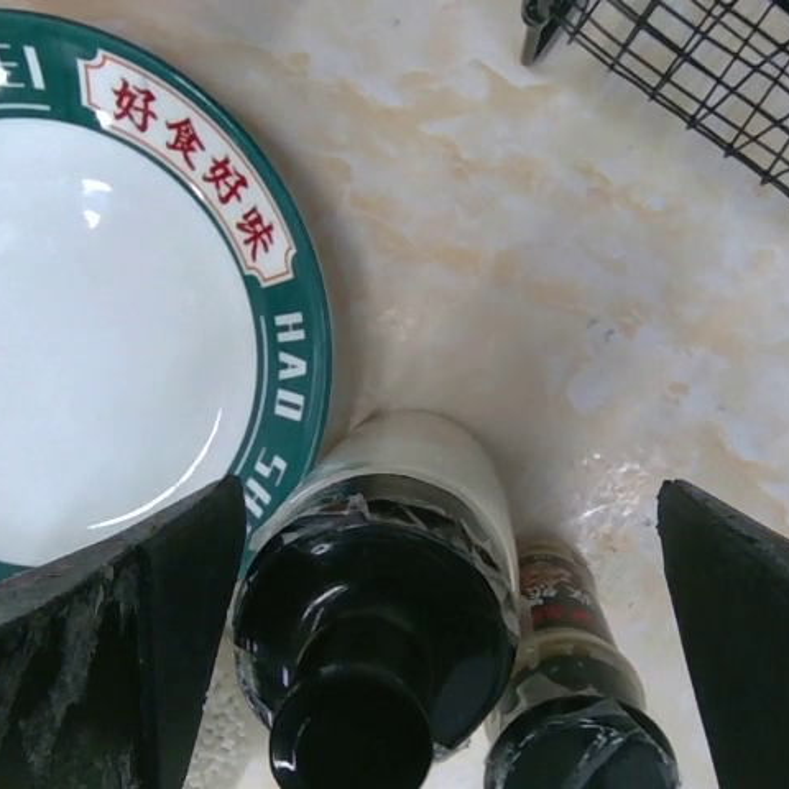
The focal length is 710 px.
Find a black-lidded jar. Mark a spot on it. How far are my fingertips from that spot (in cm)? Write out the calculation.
Where the fingertips would meet: pixel (449, 497), depth ~ 14.9 cm
Black-lidded jar: pixel (378, 623), depth ~ 12.4 cm
Forward = object depth - fingertip depth = 12.4 - 14.9 = -2.5 cm
Right of the fingertips ~ -1.2 cm
Down from the fingertips ~ 1.9 cm
Distance = sqrt(forward**2 + right**2 + down**2) = sqrt((-2.5)**2 + (-1.2)**2 + 1.9**2) = 3.4 cm
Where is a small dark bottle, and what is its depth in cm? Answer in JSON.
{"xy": [572, 730], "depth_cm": 14.5}
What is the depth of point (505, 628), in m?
0.140
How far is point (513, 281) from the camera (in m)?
0.238
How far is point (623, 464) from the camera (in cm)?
24.6
